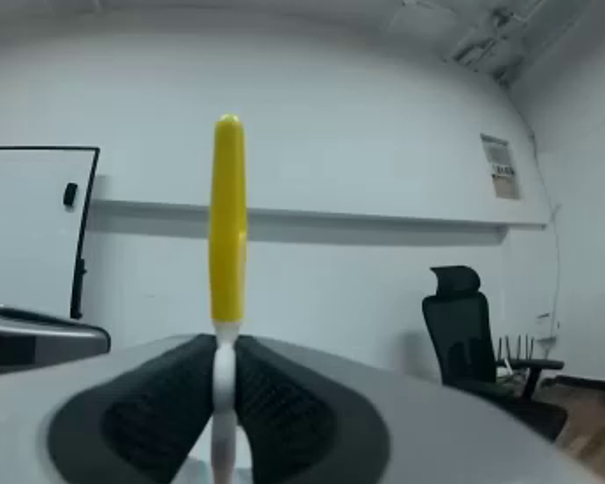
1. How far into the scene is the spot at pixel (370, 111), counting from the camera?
Roughly 186.5 centimetres.
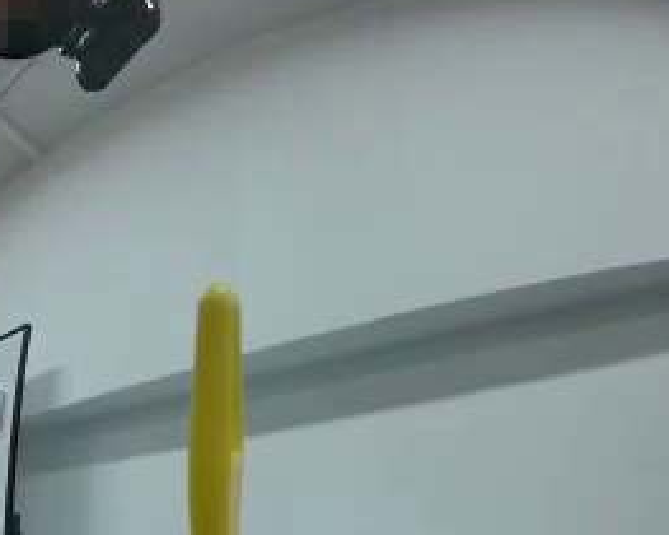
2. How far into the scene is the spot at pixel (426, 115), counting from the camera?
Roughly 132.6 centimetres.
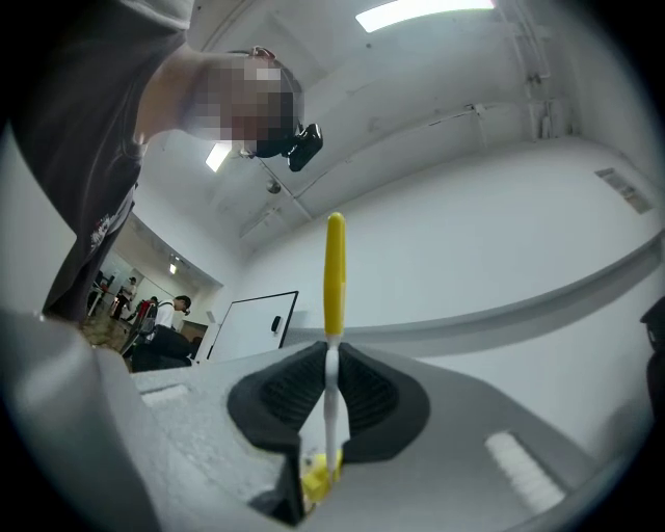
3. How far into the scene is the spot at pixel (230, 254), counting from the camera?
Roughly 282.2 centimetres.
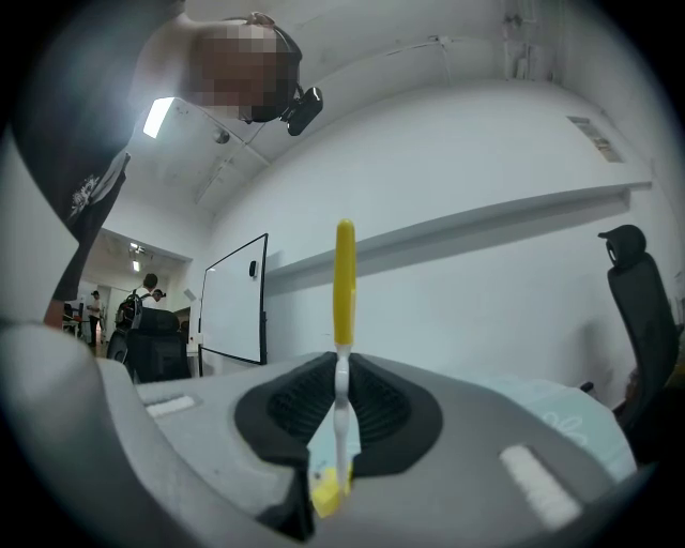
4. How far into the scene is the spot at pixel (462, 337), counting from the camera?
Roughly 69.4 centimetres.
